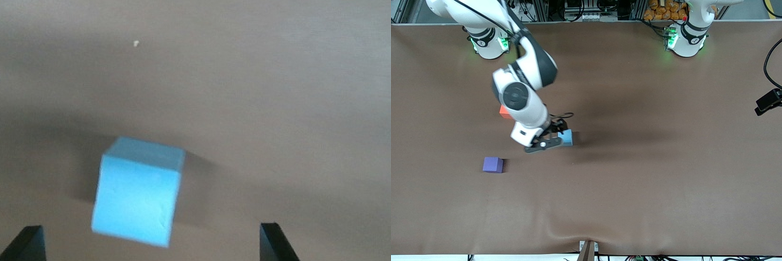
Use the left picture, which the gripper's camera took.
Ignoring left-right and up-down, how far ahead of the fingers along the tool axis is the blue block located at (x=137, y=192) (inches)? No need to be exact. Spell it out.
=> Four inches.
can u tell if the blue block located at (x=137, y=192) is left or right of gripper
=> Left.
